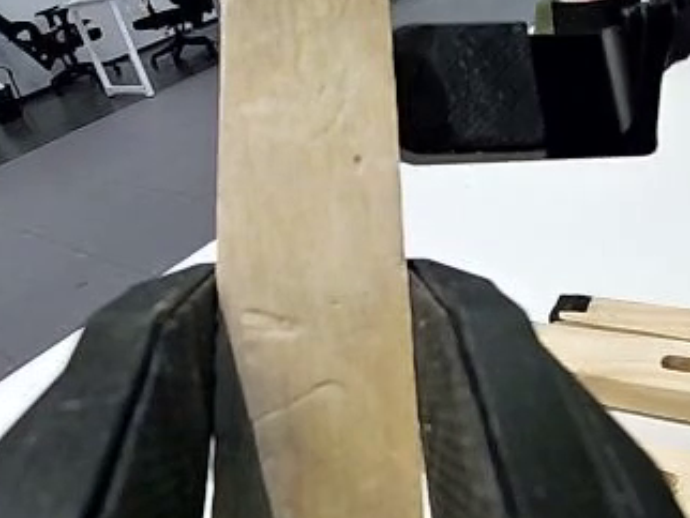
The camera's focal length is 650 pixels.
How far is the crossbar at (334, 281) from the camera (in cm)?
9.3
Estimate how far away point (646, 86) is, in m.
0.138
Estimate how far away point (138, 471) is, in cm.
6.2
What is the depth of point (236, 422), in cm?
8.7
